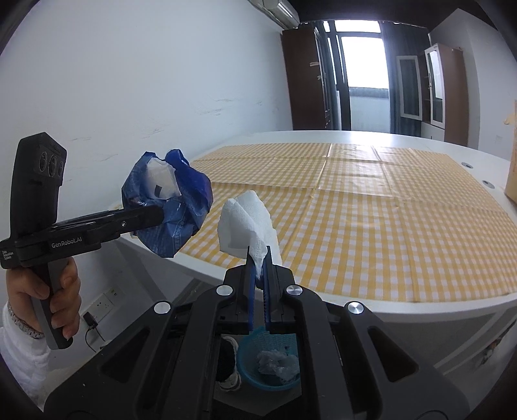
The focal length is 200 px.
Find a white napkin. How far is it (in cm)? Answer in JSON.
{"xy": [245, 225], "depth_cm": 12.8}
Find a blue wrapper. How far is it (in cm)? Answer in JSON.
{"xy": [185, 212], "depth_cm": 17.1}
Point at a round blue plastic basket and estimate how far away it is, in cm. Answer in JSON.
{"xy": [259, 340], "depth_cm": 64.4}
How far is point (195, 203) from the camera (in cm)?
17.1
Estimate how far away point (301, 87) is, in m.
2.152
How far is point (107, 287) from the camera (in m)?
0.600
